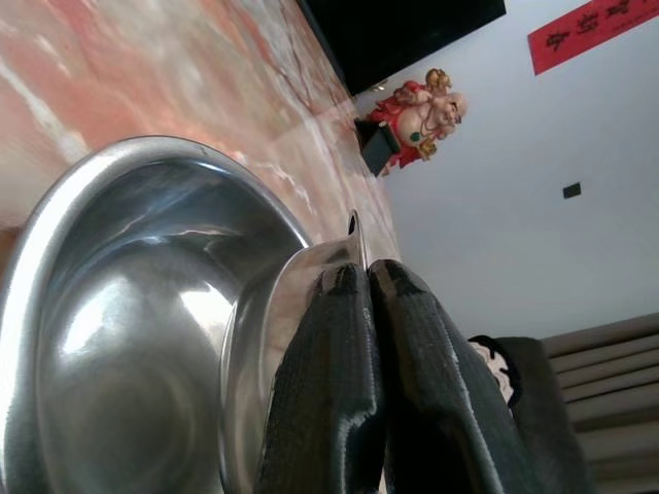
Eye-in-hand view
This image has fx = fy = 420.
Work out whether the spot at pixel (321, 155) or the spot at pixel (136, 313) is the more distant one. The spot at pixel (321, 155)
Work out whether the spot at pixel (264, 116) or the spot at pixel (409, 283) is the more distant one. The spot at pixel (264, 116)
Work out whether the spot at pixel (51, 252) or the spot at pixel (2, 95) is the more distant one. The spot at pixel (2, 95)
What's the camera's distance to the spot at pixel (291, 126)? Roughly 17.8 inches
